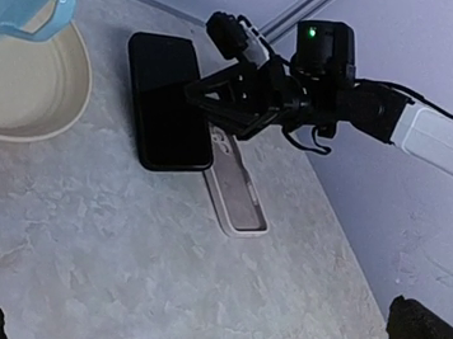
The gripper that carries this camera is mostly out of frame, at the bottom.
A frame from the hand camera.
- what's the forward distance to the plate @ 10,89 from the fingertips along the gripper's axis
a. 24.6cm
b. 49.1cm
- a. 24.6cm
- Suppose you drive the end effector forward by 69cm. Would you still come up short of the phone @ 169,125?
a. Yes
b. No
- b. No
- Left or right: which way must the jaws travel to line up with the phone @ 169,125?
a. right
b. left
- b. left
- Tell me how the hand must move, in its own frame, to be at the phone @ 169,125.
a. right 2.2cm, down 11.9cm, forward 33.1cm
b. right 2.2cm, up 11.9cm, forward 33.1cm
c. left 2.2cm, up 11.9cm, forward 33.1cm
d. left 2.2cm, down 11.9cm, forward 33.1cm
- d. left 2.2cm, down 11.9cm, forward 33.1cm
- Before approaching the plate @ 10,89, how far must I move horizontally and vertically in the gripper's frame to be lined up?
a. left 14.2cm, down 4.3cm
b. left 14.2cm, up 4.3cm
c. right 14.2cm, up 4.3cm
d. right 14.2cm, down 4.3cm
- a. left 14.2cm, down 4.3cm
